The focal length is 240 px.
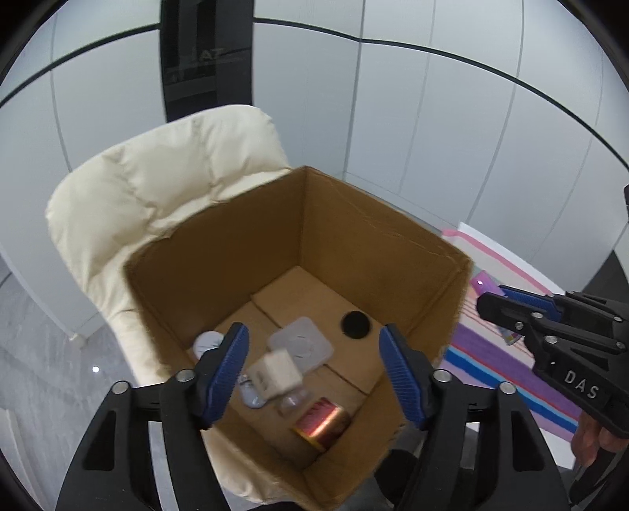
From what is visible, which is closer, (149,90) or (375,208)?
(375,208)

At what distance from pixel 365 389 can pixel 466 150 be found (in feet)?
4.05

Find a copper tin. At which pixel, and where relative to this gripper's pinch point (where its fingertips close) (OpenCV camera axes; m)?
(324,421), offset (0.015, 0.155, 0.120)

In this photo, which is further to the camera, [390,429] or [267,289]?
[267,289]

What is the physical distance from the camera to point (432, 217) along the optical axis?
132.8cm

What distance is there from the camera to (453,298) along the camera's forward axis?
22.7 centimetres

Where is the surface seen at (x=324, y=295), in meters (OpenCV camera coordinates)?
(0.022, 0.055, 0.453)

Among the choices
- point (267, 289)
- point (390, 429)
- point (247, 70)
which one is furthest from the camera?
point (247, 70)

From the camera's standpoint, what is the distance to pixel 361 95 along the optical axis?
1.18 m

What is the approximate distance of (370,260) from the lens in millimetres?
364

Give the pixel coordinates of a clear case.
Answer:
[301, 346]

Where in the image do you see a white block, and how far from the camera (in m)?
(275, 375), 0.277 m

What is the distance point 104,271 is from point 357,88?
152.9 cm

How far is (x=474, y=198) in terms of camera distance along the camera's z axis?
106.7 centimetres

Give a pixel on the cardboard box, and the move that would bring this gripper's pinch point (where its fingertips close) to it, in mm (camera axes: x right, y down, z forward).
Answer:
[354,236], offset (63, -80, 229)

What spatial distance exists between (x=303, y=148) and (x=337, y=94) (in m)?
0.40

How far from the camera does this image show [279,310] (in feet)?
1.35

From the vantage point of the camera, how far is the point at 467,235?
565mm

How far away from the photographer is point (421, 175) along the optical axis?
48.56 inches

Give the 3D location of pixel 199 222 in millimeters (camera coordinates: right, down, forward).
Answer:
(-128, -49, 248)

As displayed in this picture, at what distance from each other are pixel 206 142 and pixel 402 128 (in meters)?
1.17
